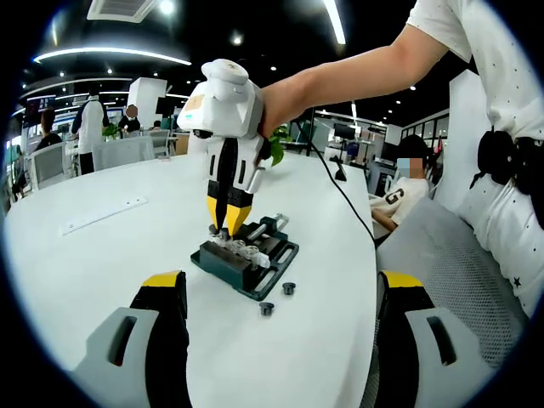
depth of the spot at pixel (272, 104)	20.6 centimetres
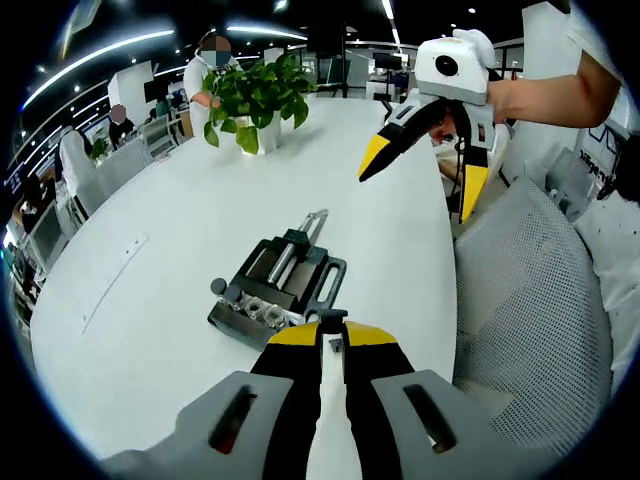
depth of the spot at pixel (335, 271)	28.0 centimetres
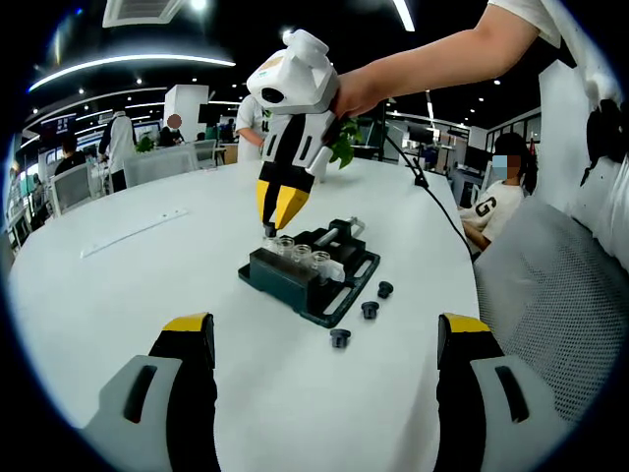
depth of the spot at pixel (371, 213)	49.2 centimetres
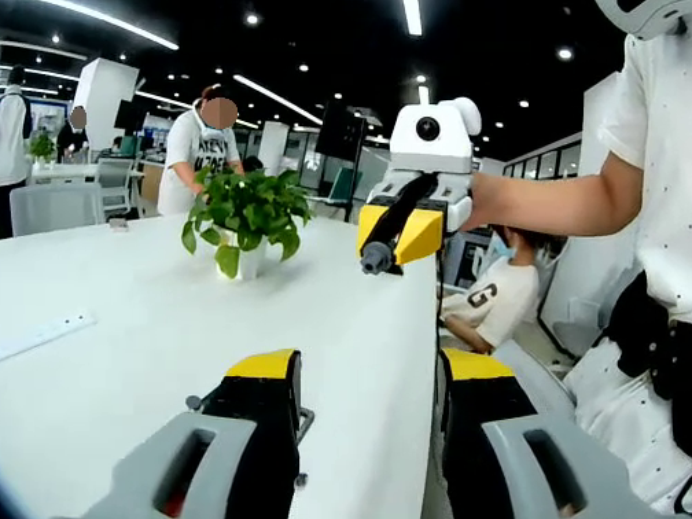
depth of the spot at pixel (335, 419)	36.1 centimetres
